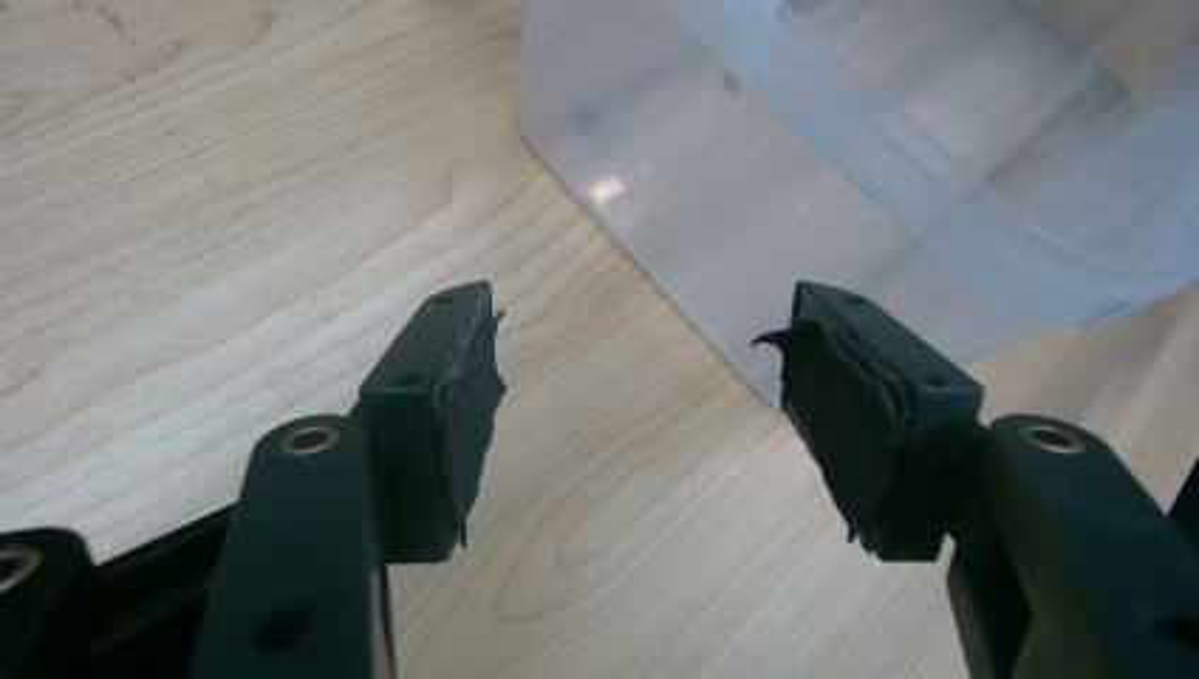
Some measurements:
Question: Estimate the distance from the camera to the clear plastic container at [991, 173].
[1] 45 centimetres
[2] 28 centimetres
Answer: 2

